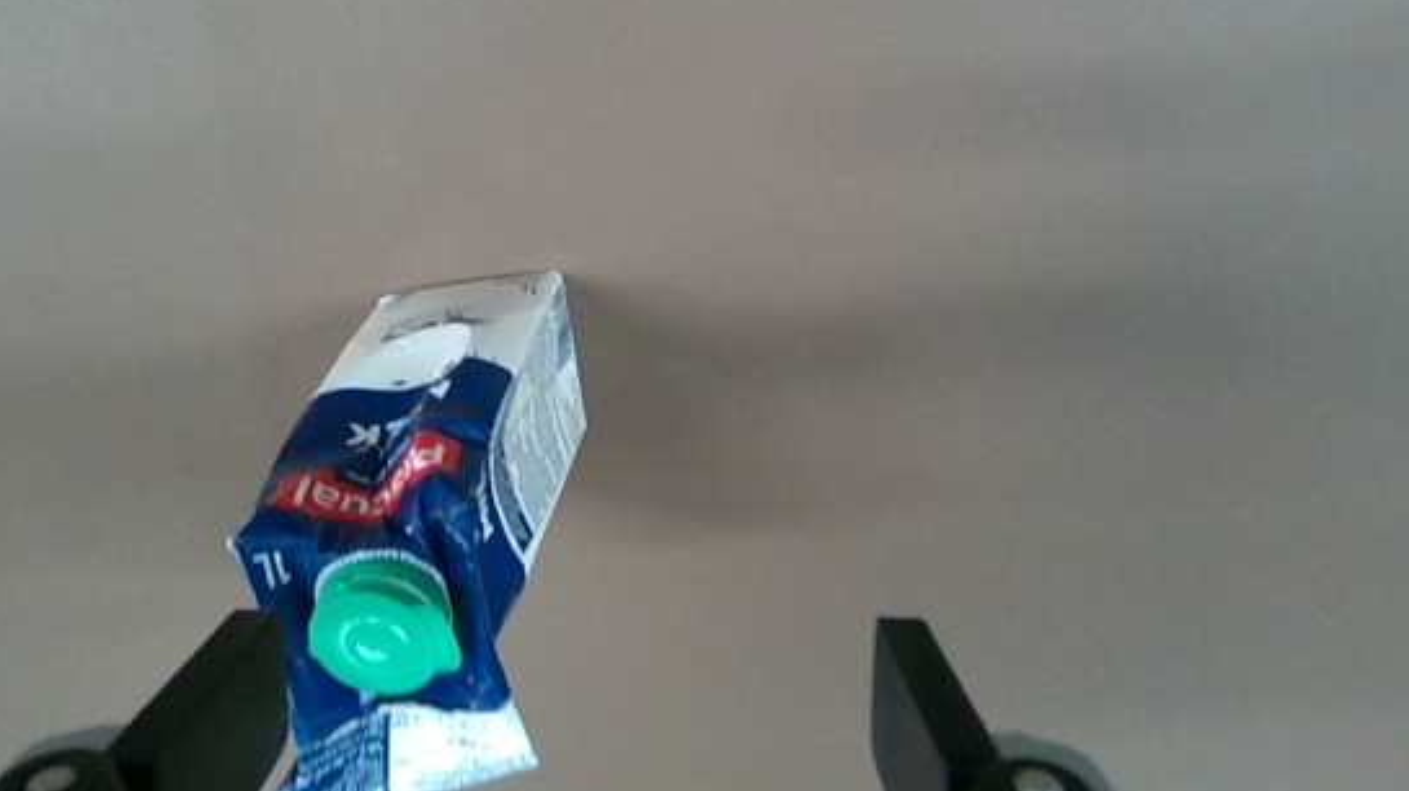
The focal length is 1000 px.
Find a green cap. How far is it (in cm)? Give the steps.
Position in the image: (381, 624)
Edge pixels: (361, 556), (396, 696)
Apparent size = √((396 - 361)² + (696 - 556)²) = 144 px
Real size ≈ 3.3 cm
Distance from the camera = focal length × real size / apparent size = 1000 × 3.3 / 144 = 22.9 cm
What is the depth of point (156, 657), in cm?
45.2
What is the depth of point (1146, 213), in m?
0.398
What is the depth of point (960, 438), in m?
0.426
